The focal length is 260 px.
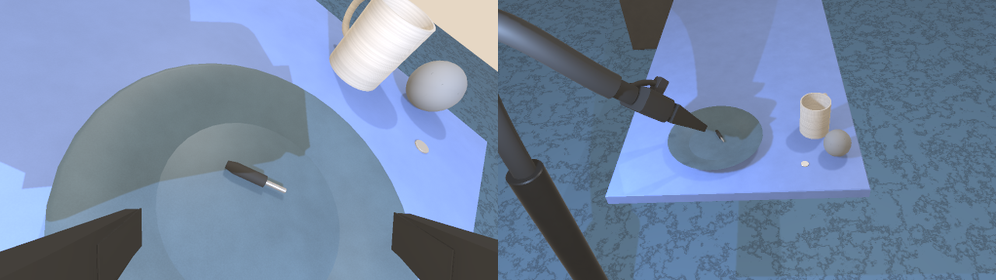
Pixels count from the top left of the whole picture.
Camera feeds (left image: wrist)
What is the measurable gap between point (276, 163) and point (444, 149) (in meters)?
0.255

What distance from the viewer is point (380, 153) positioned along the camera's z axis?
11.19 inches

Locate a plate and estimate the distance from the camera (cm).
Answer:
(221, 212), 17.9 cm

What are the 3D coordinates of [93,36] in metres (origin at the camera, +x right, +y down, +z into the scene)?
(-0.137, -0.090, 0.229)

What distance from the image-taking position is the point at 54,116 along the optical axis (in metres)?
0.179

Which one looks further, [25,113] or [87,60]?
[87,60]

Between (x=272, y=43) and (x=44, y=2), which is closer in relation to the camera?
(x=44, y=2)

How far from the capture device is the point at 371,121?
0.310 meters

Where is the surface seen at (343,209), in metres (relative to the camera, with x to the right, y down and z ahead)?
(0.077, 0.057, 0.216)

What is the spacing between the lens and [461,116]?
7.524 ft

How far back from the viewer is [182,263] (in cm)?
15.4

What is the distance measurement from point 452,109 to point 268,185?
108.91 inches

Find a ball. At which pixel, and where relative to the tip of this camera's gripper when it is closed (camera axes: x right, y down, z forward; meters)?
(436, 85), offset (0.223, -0.105, 0.210)

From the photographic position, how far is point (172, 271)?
14.9 cm

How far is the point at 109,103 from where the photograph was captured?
0.173m

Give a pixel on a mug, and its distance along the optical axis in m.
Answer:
(378, 41), 0.293 m

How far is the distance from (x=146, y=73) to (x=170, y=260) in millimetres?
155

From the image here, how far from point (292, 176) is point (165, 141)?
105 mm

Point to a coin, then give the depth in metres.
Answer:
(421, 146), 0.317 metres

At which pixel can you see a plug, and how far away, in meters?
[251,176], 0.194 meters

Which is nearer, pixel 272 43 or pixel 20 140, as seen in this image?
pixel 20 140

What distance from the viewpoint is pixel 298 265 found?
0.583 ft
